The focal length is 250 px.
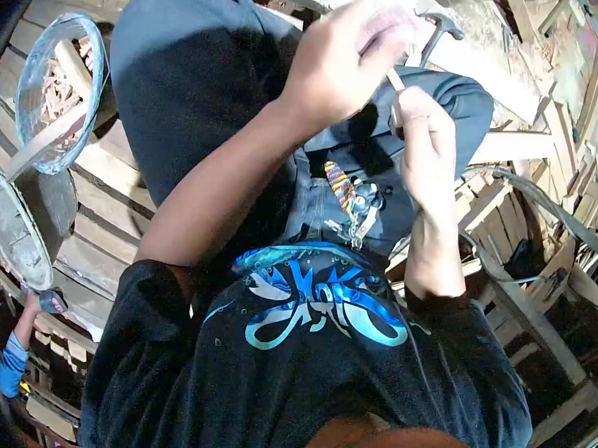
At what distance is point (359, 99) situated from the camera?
0.565 ft

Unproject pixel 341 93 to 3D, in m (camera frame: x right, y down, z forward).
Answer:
(0.028, -0.095, 0.161)

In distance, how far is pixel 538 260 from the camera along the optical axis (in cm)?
84.1

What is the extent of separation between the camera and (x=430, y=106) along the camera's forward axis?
169 millimetres

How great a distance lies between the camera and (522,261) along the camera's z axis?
842 mm

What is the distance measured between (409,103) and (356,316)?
7.75 inches

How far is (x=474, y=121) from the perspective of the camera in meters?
0.298

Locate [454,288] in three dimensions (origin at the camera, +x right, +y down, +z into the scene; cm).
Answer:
(20.8, 9.0, 28.2)

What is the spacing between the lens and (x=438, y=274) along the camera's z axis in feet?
0.891

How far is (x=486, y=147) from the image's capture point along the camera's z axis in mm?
626

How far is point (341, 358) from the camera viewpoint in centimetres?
19.3

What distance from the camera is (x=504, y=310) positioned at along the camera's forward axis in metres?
0.884

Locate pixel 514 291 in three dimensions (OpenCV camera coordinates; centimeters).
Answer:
(55.7, 18.4, 45.3)
